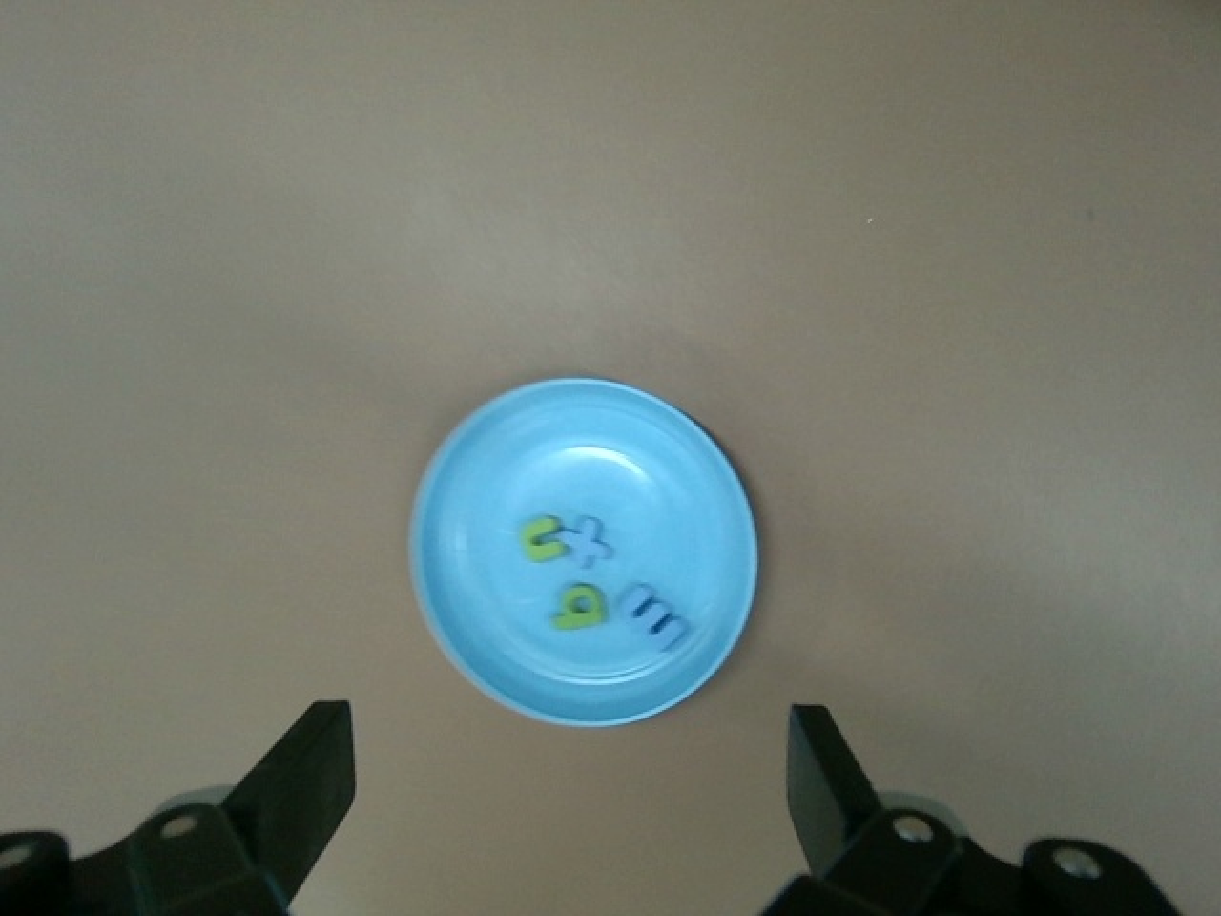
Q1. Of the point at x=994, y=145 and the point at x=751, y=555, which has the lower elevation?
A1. the point at x=994, y=145

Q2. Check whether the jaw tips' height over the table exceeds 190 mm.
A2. yes

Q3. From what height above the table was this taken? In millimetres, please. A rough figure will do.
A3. 428 mm

